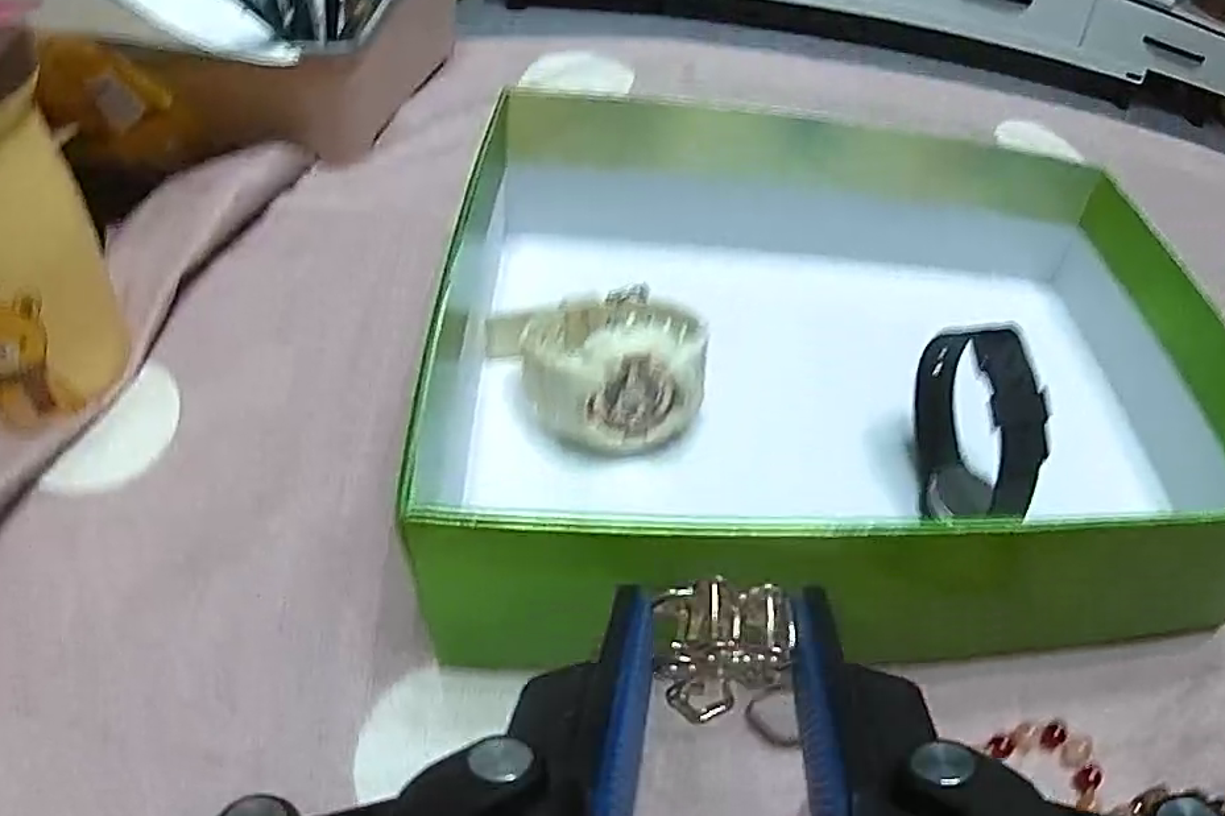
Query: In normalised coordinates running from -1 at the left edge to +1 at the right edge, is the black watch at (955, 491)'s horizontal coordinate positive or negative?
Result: Positive
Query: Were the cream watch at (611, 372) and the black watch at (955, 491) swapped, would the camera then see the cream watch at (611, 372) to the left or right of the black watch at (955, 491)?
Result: Right
